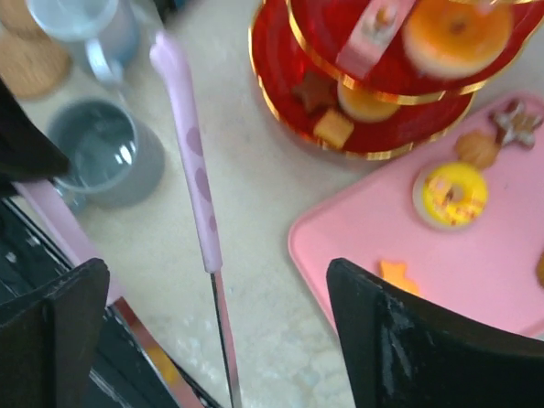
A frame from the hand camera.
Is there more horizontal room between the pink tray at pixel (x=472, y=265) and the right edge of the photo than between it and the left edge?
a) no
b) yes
a
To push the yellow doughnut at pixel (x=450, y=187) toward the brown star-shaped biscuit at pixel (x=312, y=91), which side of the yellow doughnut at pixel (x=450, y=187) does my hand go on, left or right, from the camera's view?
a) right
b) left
a
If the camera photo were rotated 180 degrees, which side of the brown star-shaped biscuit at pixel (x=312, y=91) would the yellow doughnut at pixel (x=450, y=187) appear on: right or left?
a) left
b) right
a
